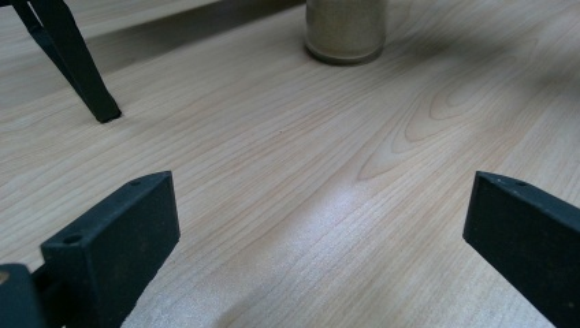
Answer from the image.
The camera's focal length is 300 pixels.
When the jar seen at (346, 26) and pixel (85, 202) are compared by camera distance, the farther is the jar seen at (346, 26).
Relative to the camera, pixel (543, 151) sits at a depth of 124 mm.
Measured from the camera, the closer of pixel (309, 215) and pixel (368, 101) is pixel (309, 215).
The actual distance between pixel (394, 64) and the jar seen at (346, 26) is close to 40 mm.
Between pixel (309, 215) and pixel (543, 151), the distance is 105 mm.
Of pixel (293, 78) and pixel (465, 48), the one sitting further away is pixel (465, 48).
Relative to the camera, pixel (394, 64) sits at a depth of 175 mm.
